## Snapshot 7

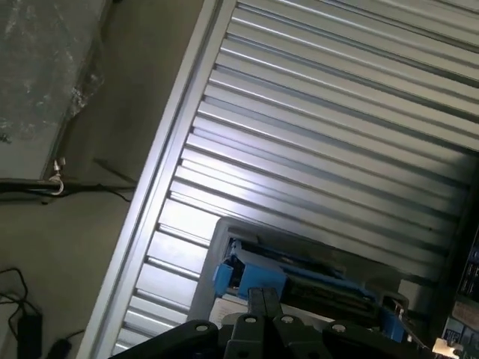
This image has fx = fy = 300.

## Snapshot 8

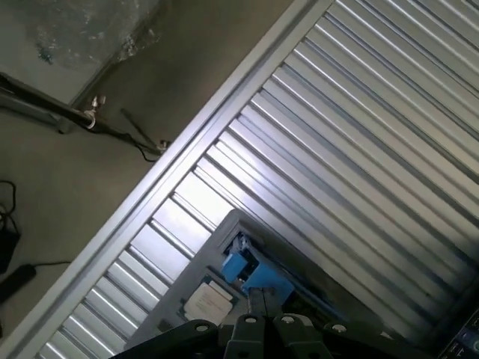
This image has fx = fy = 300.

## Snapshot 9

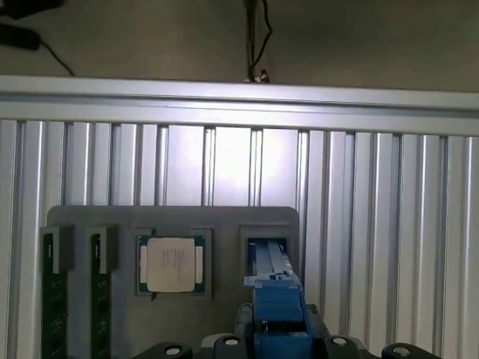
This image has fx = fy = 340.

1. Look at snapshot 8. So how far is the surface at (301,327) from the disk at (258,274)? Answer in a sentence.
The surface at (301,327) and the disk at (258,274) sit about 0.075 meters from each other.
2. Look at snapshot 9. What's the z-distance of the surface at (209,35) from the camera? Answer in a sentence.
The range from the camera to the surface at (209,35) is 1.135 meters.
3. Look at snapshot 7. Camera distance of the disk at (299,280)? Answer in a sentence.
From where the picture was taken, the disk at (299,280) is about 0.185 meters away.
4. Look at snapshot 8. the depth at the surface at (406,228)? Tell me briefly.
The scene depth at the surface at (406,228) is 0.331 meters.
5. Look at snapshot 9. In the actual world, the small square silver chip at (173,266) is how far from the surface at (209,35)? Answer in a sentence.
The distance from the small square silver chip at (173,266) to the surface at (209,35) is 1.027 meters.
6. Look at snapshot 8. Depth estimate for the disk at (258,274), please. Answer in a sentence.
The disk at (258,274) lies at roughly 0.175 meters from the camera.
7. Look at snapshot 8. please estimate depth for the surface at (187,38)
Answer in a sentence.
The z-distance from the camera to the surface at (187,38) is 1.210 meters.
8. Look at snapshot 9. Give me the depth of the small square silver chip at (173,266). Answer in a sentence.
The distance from the camera to the small square silver chip at (173,266) is 0.265 meters.
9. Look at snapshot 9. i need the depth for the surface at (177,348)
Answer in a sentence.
The estimated depth of the surface at (177,348) from the camera is 0.094 meters.
